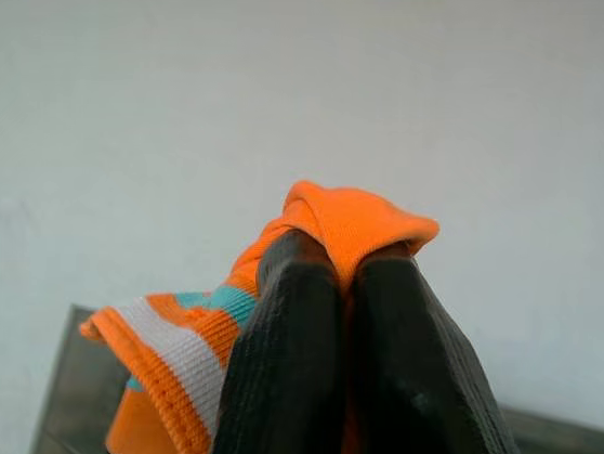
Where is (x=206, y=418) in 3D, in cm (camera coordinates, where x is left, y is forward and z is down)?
(1.6, 7.2, 3.1)

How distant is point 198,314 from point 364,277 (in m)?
0.038

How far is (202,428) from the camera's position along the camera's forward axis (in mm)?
71

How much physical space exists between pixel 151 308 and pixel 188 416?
0.088 feet

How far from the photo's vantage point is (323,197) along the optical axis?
0.094 m

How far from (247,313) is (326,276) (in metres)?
0.028

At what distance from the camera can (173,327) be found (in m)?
0.084

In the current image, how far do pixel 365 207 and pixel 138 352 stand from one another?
50 mm

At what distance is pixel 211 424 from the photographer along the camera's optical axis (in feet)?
0.238

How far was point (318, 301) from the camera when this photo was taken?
6.4 cm

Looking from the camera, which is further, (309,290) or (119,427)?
(119,427)

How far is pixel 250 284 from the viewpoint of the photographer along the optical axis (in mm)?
95

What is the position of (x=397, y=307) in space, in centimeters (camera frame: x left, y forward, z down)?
(-1.4, 6.4, 1.2)

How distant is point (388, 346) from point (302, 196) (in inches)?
1.78

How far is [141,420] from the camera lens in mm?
90

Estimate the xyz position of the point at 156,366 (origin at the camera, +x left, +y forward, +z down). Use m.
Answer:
(0.024, 0.073, 0.023)

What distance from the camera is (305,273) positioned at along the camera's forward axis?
6.8 centimetres

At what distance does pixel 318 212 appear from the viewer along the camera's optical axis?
3.49 inches
